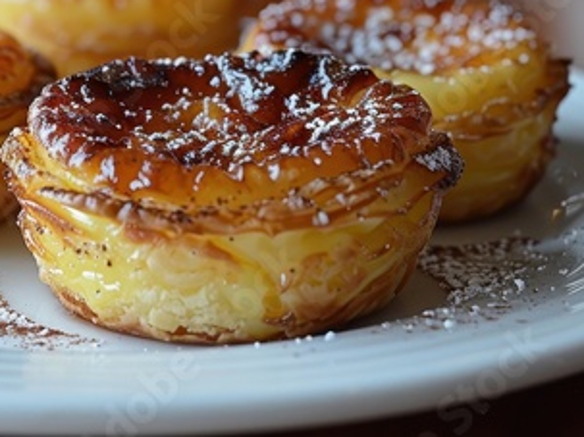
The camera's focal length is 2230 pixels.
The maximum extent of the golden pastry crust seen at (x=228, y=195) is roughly 8 cm.
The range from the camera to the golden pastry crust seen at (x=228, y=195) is 38 cm.
